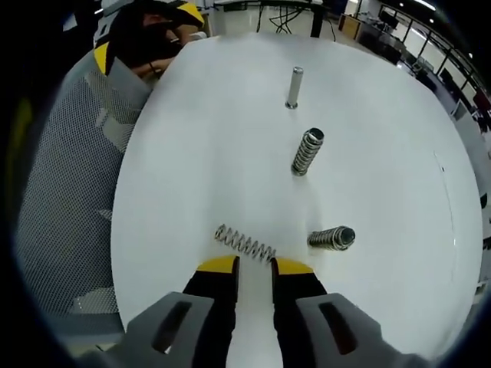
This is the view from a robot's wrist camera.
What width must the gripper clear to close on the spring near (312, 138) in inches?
approx. 0.6 in
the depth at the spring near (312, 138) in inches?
approx. 4.1 in
